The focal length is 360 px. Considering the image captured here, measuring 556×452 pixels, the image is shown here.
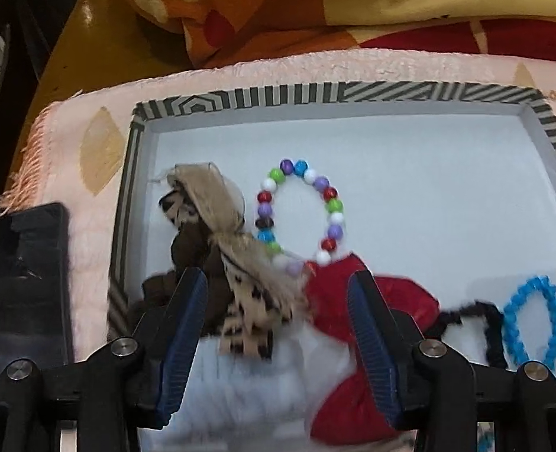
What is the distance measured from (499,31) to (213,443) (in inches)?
15.73

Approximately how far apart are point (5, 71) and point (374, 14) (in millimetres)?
470

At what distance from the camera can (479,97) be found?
9.64 inches

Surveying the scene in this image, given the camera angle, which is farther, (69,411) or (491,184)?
(491,184)

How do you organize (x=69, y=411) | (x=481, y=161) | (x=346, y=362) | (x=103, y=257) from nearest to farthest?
(x=69, y=411) → (x=346, y=362) → (x=103, y=257) → (x=481, y=161)

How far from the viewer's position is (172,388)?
0.253 feet

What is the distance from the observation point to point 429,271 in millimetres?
213

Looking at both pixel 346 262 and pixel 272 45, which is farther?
pixel 272 45

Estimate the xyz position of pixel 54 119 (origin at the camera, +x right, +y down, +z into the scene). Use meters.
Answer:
(-0.179, -0.082, 0.244)

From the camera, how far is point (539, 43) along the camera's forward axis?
0.267 metres

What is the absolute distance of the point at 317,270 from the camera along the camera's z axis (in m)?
0.208

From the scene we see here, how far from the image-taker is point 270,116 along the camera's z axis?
25.2 cm

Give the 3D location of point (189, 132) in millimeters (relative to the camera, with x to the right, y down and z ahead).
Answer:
(-64, -67, 254)

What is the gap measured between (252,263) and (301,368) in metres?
0.060

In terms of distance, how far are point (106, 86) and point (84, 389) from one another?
1.022 ft

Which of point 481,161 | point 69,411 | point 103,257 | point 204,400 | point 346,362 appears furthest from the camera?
point 481,161

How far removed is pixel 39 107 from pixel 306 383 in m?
0.336

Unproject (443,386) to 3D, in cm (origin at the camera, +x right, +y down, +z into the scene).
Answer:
(3.5, 3.5, 6.7)

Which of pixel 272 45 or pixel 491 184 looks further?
pixel 272 45

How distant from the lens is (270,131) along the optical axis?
0.837 ft

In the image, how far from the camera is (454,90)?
23.8cm

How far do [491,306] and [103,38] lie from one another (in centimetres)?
43.3

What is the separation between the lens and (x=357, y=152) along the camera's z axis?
24.8 cm
